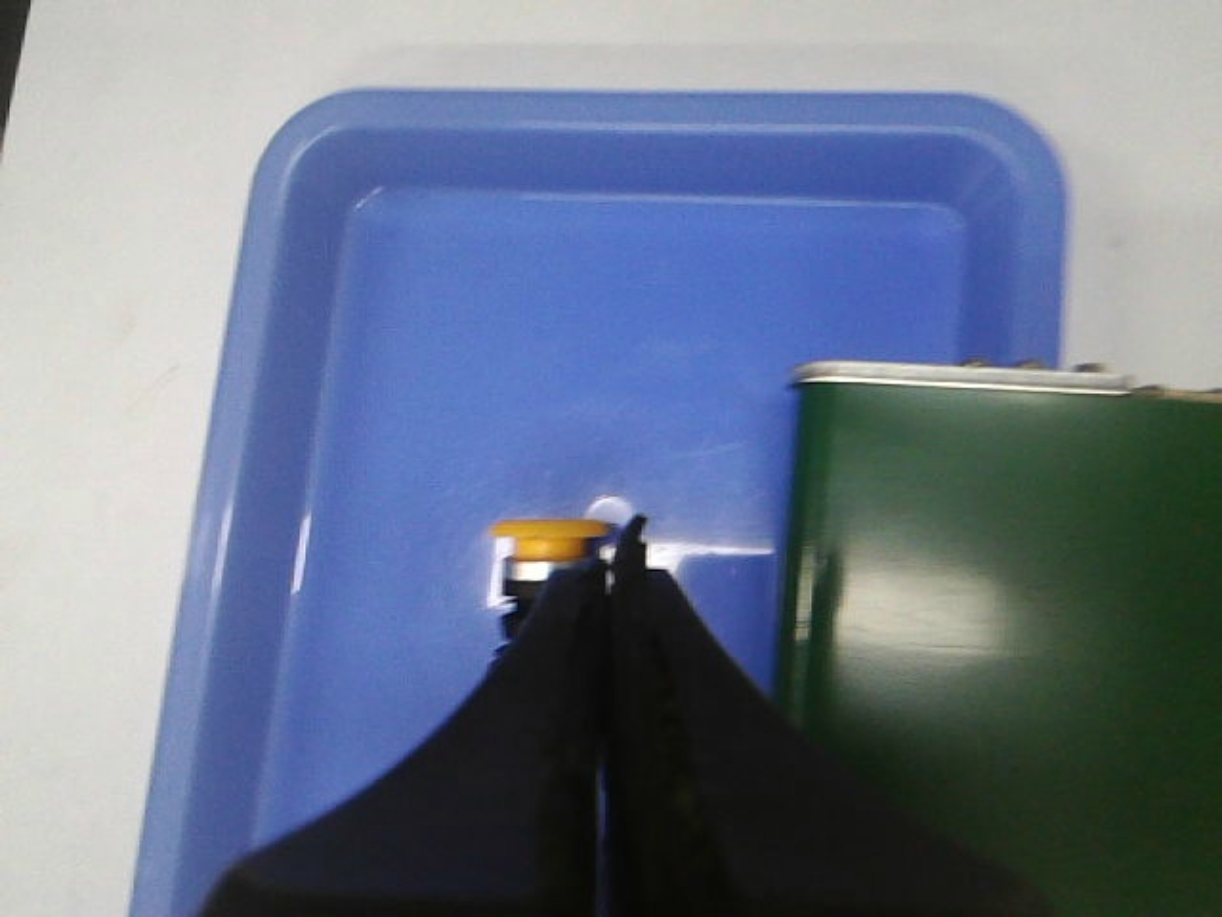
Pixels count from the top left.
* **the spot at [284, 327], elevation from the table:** 2 cm
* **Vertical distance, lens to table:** 31 cm
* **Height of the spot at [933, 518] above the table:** 6 cm
